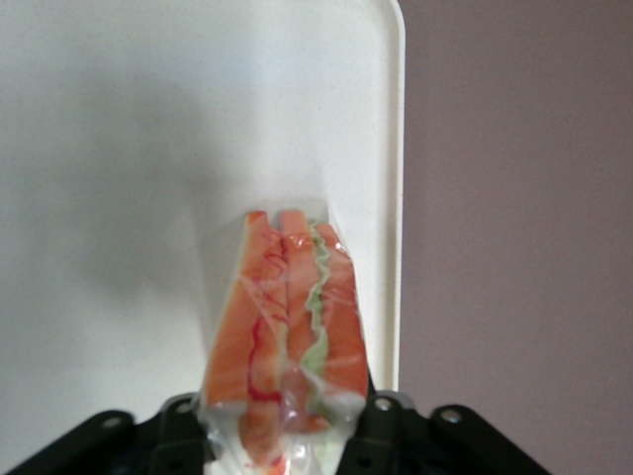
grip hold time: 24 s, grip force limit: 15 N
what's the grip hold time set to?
The grip hold time is set to 24 s.
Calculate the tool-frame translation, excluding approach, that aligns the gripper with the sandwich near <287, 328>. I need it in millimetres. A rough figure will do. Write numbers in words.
left two millimetres, then up twenty-two millimetres
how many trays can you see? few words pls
Just one tray
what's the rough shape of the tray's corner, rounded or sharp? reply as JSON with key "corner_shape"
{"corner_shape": "rounded"}
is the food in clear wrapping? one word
Yes
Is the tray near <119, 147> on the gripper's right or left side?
left
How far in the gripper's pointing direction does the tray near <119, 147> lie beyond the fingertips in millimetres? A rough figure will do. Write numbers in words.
thirty-nine millimetres
